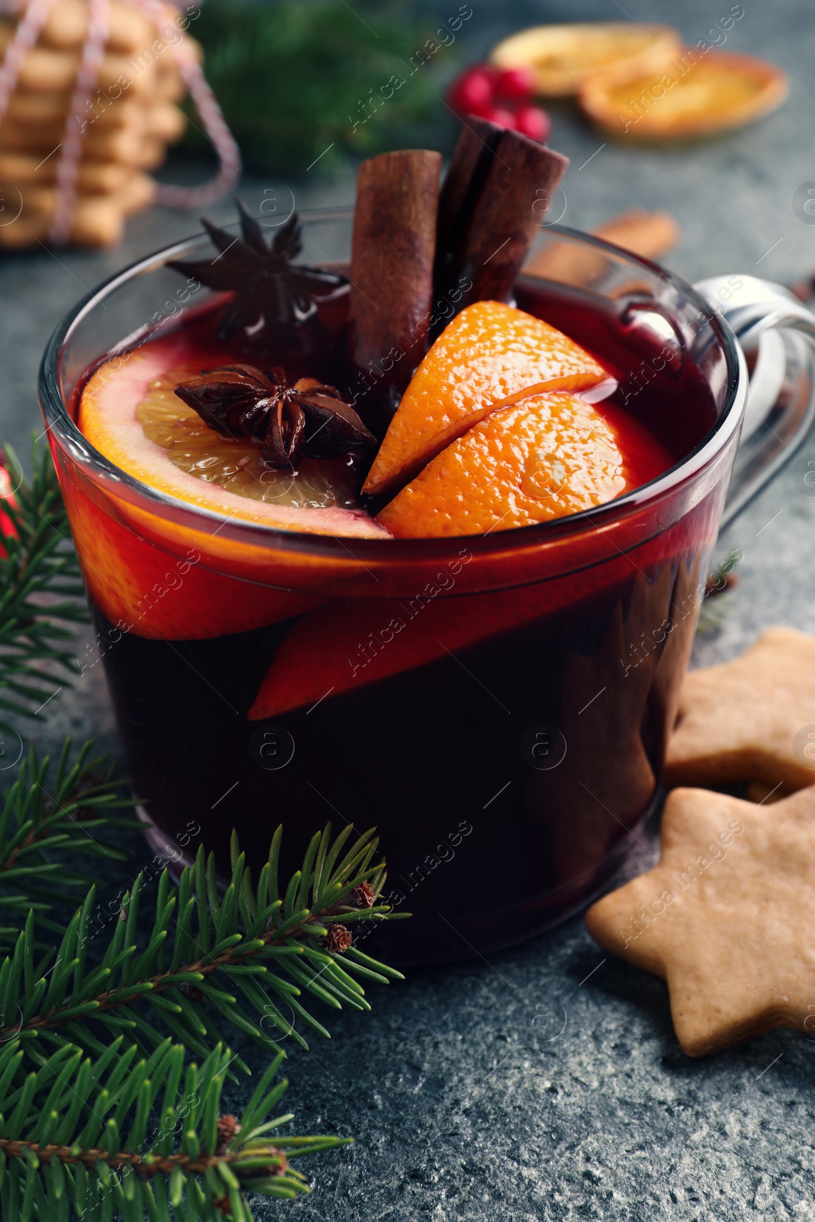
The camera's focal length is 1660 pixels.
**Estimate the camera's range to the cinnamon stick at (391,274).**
0.241 m

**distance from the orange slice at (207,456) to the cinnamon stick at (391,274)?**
0.043 m

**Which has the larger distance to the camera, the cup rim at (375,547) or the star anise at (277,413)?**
the star anise

